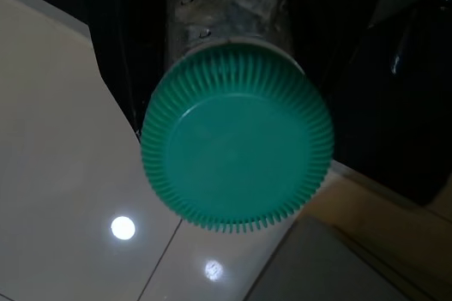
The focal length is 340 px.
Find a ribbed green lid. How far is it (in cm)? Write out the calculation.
Pixel: (238, 137)
Edges: (141, 137), (332, 137)
Apparent size = 332 − 141 = 191 px
Real size ≈ 3.6 cm
Depth = focal length × real size ÷ apparent size = 340 × 3.6 ÷ 191 = 6.4 cm
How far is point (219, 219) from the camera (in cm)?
7.1
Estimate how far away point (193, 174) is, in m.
0.066
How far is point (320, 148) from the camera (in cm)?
6.4
